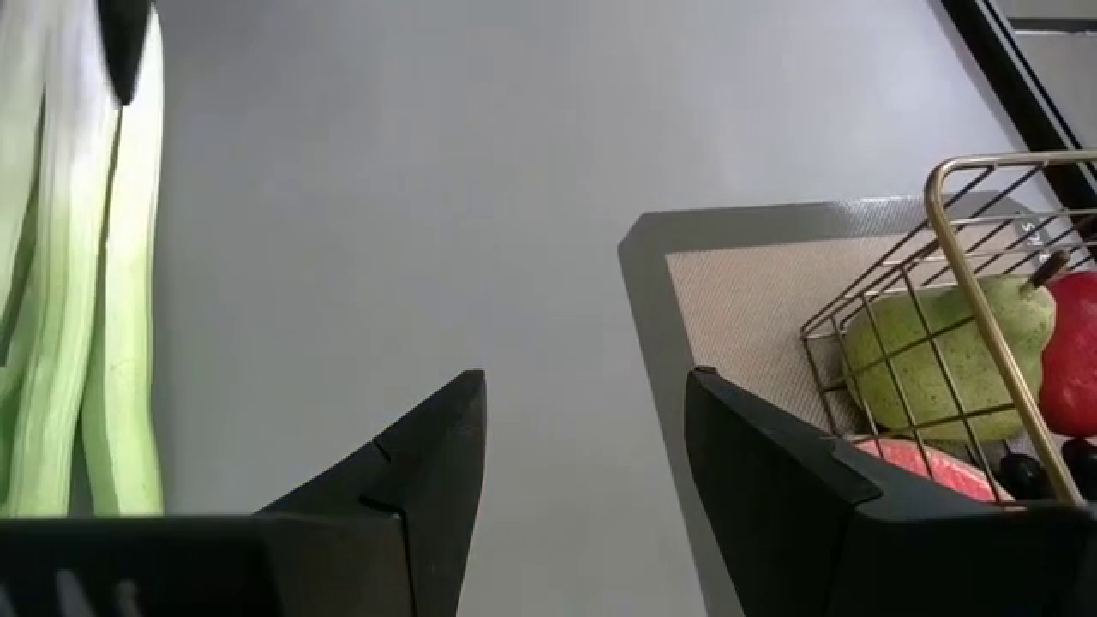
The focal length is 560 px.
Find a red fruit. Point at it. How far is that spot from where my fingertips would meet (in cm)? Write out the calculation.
Where the fingertips would meet: pixel (599, 403), depth: about 10.9 cm
Red fruit: pixel (1072, 350), depth: about 25.0 cm
Forward = object depth - fingertip depth = 25.0 - 10.9 = 14.1 cm
Right of the fingertips: about 22.8 cm
Down from the fingertips: about 0.1 cm
Straight-line distance = sqrt(forward^2 + right^2 + down^2) = sqrt(14.1^2 + 22.8^2 + 0.1^2) = 26.8 cm
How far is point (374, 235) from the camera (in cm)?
27.6
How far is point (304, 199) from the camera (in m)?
0.276
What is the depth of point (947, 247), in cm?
17.3
